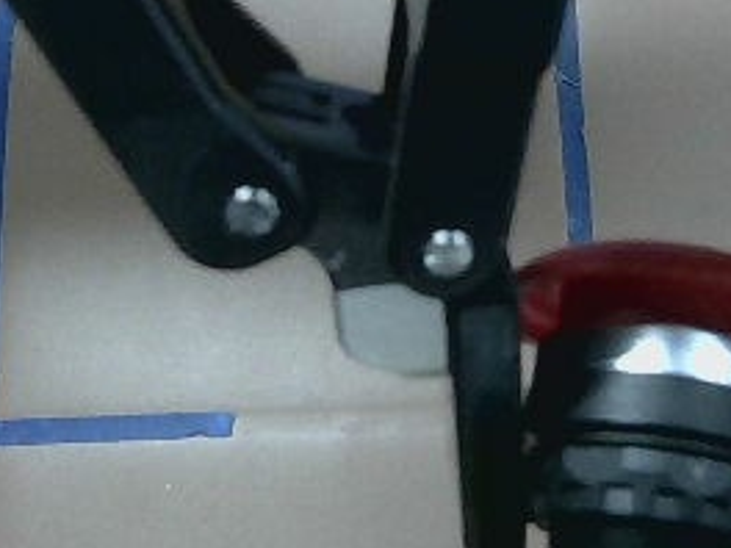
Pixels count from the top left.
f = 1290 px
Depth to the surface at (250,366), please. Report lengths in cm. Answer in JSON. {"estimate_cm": 50.5}
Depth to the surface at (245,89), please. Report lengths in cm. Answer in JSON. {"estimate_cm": 14.0}
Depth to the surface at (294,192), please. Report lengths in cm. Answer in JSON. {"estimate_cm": 13.8}
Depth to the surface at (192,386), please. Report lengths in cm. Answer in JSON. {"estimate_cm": 50.6}
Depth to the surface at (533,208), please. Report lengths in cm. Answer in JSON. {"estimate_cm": 51.0}
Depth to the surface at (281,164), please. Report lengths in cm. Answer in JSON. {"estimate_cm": 13.7}
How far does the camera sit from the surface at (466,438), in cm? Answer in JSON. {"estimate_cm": 16.0}
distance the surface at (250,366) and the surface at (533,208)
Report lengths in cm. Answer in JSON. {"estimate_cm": 12.8}
